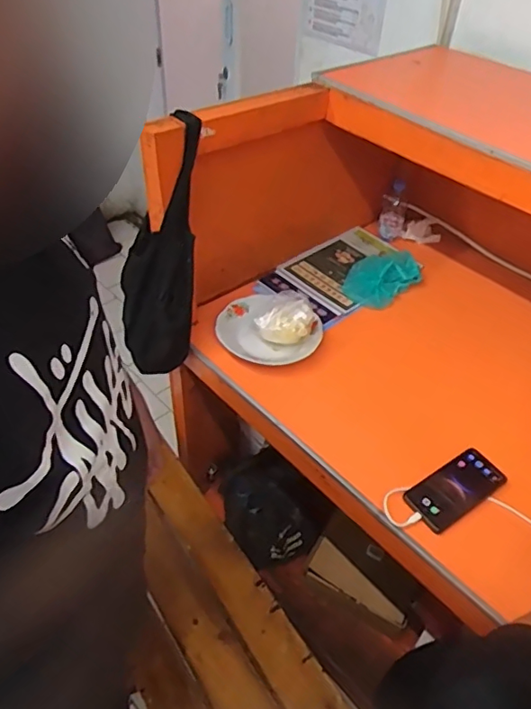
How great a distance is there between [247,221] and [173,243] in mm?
205

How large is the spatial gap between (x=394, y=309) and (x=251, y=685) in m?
0.800

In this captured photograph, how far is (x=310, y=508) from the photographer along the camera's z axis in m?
1.456

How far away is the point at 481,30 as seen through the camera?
3.942 ft

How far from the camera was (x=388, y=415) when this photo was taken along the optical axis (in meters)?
1.049

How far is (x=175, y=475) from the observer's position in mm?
1235

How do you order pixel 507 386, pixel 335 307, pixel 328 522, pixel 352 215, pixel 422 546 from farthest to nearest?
pixel 328 522
pixel 352 215
pixel 335 307
pixel 507 386
pixel 422 546

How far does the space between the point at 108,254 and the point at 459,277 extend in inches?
64.64

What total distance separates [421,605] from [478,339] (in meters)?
0.611

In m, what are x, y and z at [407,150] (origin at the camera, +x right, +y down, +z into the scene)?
(0.244, -0.350, 0.904)

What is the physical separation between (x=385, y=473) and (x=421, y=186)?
2.364 feet

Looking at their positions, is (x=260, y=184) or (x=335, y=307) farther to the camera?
(x=335, y=307)

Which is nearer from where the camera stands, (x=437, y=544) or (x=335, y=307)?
(x=437, y=544)

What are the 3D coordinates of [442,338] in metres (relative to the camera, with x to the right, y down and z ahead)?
(0.382, -0.035, 1.134)

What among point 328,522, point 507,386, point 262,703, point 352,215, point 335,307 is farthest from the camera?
point 328,522

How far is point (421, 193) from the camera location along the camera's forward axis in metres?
1.310

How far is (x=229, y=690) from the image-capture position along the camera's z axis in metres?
0.964

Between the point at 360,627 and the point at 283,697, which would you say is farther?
the point at 360,627

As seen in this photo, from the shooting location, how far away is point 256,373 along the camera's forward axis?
106.4 cm

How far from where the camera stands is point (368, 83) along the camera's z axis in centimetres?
114.3

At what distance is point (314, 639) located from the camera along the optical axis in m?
1.359

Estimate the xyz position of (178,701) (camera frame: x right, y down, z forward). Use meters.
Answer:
(-0.151, 0.604, 0.925)

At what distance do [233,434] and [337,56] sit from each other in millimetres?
1112
